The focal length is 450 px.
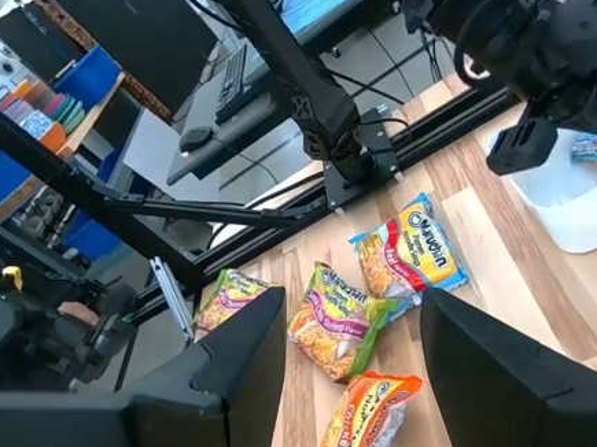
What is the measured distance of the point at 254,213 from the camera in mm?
745

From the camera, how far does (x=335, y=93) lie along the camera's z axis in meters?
0.611

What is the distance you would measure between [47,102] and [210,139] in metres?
1.574

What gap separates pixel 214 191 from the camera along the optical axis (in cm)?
291.8

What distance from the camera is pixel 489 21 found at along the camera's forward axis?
1.082ft

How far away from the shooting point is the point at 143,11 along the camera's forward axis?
369.4cm

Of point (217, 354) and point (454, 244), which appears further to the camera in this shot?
point (454, 244)

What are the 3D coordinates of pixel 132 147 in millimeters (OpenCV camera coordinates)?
(-992, -455, 2688)

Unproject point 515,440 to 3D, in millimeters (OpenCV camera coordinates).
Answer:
(32, 32, 64)

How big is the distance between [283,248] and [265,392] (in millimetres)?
668

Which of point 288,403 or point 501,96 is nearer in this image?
point 288,403

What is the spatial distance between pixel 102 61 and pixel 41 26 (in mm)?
1216

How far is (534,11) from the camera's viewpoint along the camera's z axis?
333 mm

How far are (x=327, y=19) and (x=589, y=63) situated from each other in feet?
2.518

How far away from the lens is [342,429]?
1.332 feet

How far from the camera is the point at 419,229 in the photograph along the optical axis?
529 mm

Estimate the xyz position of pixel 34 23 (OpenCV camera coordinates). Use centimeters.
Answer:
(-199.6, -151.4, 342.2)

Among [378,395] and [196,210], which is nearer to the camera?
[378,395]

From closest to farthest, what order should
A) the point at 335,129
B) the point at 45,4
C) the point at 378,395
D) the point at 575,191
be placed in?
1. the point at 378,395
2. the point at 575,191
3. the point at 335,129
4. the point at 45,4

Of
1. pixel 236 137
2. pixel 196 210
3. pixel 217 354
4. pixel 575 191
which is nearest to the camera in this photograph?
pixel 217 354

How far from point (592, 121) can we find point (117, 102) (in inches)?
131.84

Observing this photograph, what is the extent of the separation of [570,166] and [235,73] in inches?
39.32

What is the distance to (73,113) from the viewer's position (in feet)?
7.610
